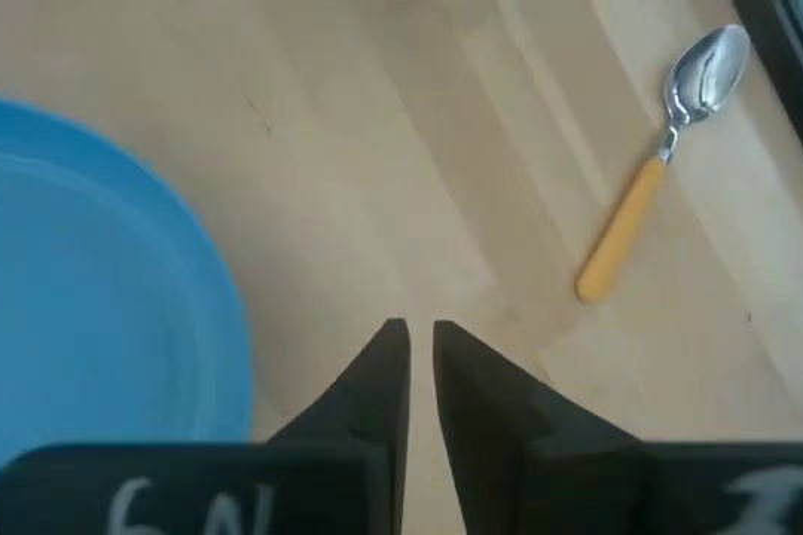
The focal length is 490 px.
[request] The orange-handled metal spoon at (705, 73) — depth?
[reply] 29.3 cm
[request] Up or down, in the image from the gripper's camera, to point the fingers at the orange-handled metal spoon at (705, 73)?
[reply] Up
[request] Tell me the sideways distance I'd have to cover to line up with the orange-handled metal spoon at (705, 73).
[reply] Right 18.3 cm
